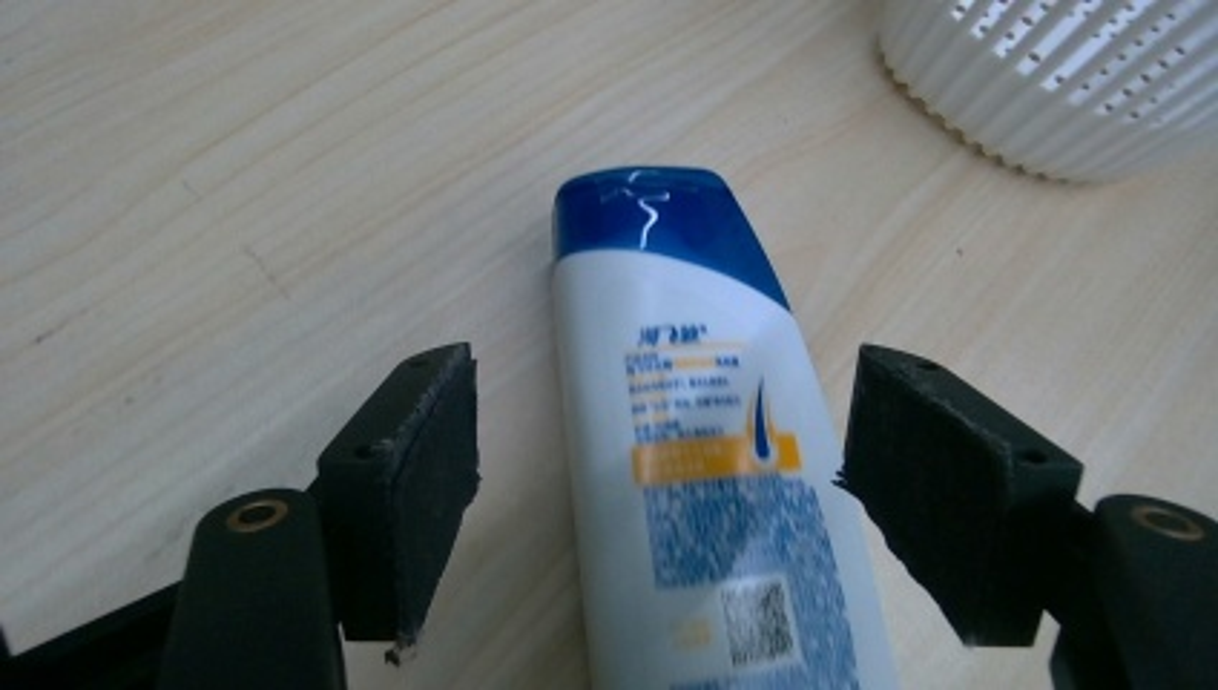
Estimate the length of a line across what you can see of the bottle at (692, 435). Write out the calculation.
True size ≈ 5.5 cm
Edge pixels: (569, 449), (829, 420)
Size in pixels = sqrt((829 - 569)^2 + (449 - 420)^2) = 262 px
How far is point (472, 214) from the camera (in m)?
0.171
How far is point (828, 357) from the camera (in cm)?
16.9
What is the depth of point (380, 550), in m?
0.068
